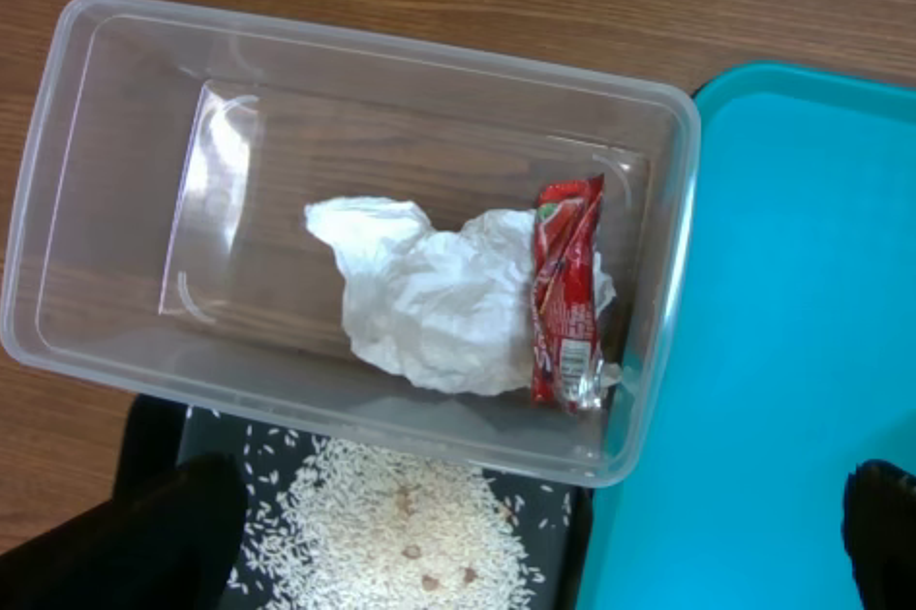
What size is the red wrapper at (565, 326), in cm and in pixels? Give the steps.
True size ≈ 12.7 cm
Edge pixels: (564, 407), (567, 182)
Size in pixels = √((567 - 564)² + (407 - 182)²) = 225 px
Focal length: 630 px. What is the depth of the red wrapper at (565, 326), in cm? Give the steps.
Depth = focal length × true size / size in pixels = 630 × 12.7 / 225 = 35.6 cm
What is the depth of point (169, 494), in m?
0.08
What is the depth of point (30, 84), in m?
0.41
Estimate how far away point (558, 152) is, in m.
0.38
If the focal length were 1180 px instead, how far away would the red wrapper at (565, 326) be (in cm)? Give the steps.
Depth = focal length × true size / size in pixels = 1180 × 12.7 / 225 = 66.6 cm
